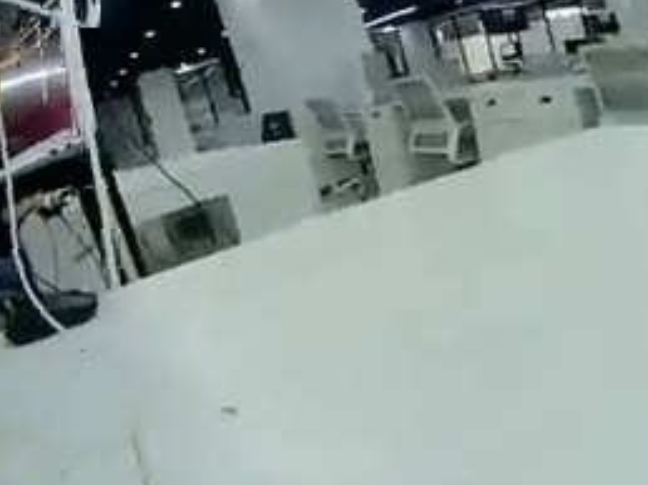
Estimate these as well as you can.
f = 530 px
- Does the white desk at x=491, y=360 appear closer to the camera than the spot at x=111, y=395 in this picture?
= yes
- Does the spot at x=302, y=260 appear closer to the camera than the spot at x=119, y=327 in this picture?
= no
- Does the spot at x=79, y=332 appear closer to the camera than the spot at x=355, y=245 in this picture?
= yes
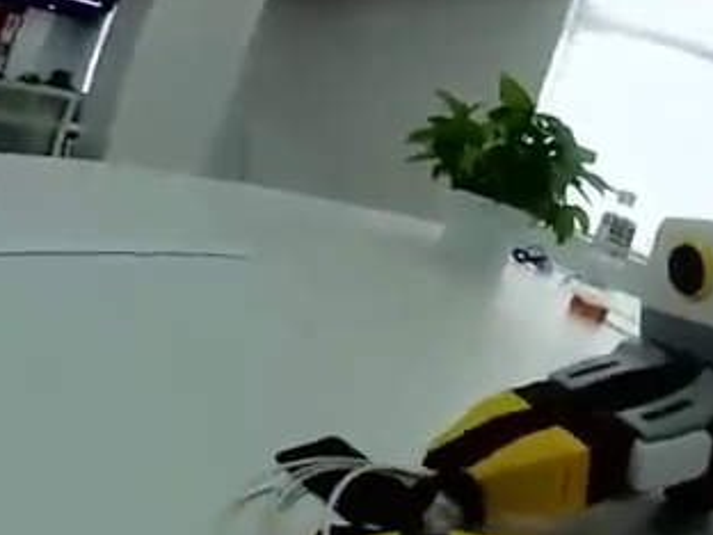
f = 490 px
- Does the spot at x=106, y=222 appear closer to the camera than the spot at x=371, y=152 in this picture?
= yes
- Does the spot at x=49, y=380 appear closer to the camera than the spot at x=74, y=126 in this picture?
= yes
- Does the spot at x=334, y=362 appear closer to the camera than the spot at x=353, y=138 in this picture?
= yes
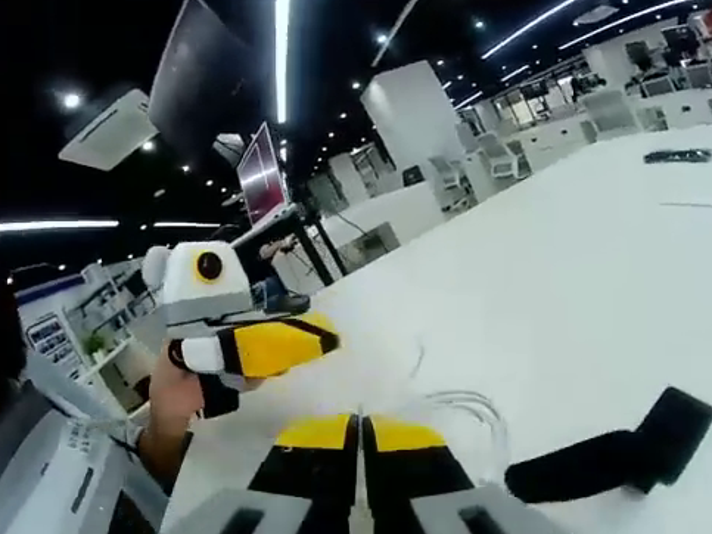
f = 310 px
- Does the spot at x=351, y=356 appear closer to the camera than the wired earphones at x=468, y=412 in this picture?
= no
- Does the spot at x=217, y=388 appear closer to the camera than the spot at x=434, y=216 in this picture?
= yes
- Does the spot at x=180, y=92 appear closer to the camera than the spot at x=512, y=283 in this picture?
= no
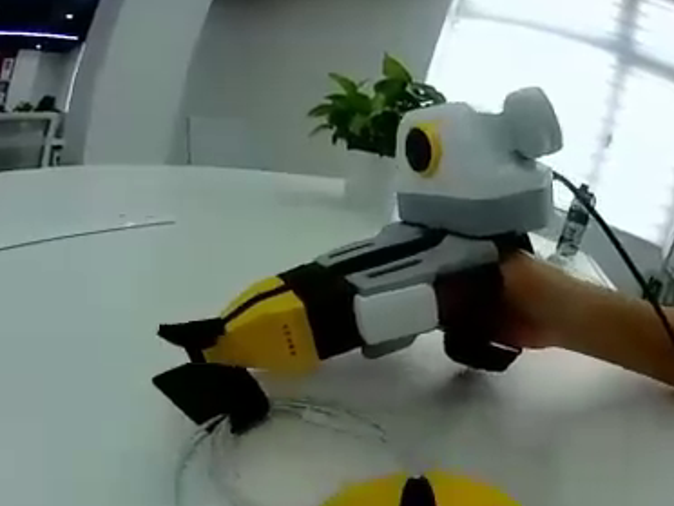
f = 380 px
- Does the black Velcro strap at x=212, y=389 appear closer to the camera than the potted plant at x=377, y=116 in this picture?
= yes
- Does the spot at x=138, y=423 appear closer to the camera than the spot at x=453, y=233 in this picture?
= yes
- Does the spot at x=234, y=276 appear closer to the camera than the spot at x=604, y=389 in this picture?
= no
